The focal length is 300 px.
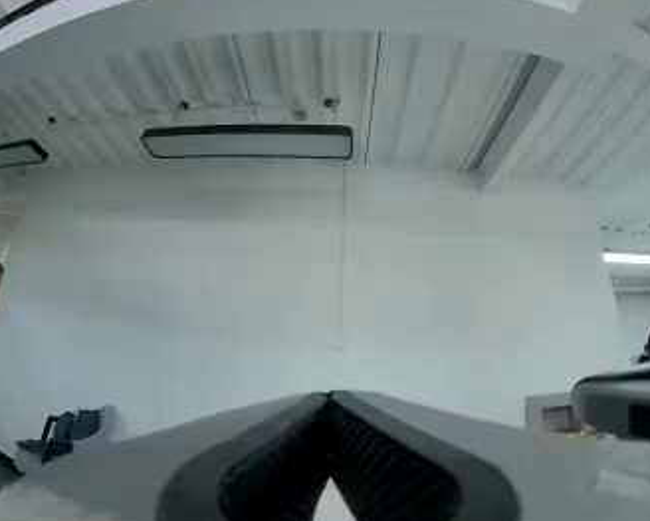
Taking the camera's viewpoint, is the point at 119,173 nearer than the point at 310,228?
No

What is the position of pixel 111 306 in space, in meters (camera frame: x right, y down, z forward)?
(-1.397, 0.319, 1.701)

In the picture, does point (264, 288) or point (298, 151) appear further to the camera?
point (264, 288)

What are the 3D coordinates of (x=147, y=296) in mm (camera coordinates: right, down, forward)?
(-1129, 241, 1727)

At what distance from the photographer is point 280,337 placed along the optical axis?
1628mm

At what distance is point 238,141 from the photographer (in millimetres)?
1396

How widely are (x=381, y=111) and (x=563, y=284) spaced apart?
1.628m

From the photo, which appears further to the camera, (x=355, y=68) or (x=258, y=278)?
(x=258, y=278)

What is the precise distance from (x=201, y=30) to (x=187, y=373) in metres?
1.713

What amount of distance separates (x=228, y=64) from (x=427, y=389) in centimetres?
201.5

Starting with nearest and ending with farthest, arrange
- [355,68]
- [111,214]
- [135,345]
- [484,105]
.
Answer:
[355,68]
[484,105]
[135,345]
[111,214]

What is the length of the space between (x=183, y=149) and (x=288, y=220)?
773 millimetres

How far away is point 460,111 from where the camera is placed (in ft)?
4.930

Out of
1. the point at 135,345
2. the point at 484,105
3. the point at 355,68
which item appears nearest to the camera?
the point at 355,68

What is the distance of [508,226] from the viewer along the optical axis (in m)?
1.836

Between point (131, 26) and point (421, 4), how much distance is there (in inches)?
45.48

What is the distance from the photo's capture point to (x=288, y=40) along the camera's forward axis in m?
1.178

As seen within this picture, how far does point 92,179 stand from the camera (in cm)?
209.1

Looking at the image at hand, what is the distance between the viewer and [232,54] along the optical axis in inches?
49.05

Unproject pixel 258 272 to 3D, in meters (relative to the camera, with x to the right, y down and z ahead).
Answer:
(-0.401, 0.075, 1.768)

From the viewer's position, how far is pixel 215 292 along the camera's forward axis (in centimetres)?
173.2

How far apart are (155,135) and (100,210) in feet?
3.590

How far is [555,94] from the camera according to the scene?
1.067 meters
